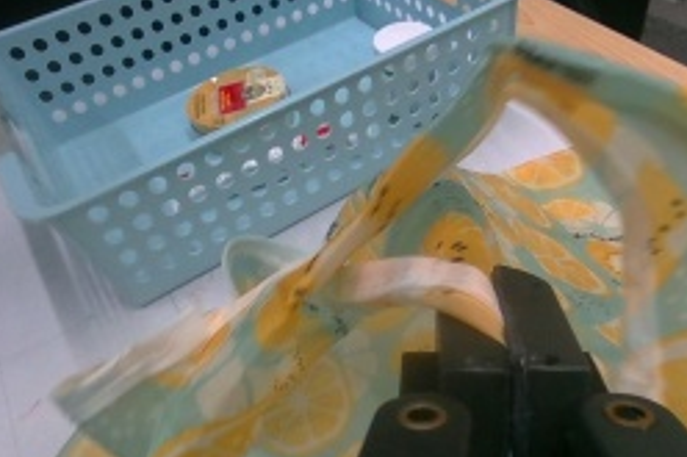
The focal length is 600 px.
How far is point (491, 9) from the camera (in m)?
0.340
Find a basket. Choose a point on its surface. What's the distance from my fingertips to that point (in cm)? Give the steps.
Where the fingertips would meet: pixel (481, 319), depth ≈ 11.2 cm
Basket: pixel (148, 189), depth ≈ 28.4 cm
Forward = object depth - fingertip depth = 28.4 - 11.2 = 17.2 cm
Right of the fingertips ≈ -14.4 cm
Down from the fingertips ≈ -5.1 cm
Straight-line distance = √(forward² + right² + down²) = √(17.2² + (-14.4)² + (-5.1)²) = 23.0 cm
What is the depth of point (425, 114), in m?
0.364
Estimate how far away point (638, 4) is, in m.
1.285
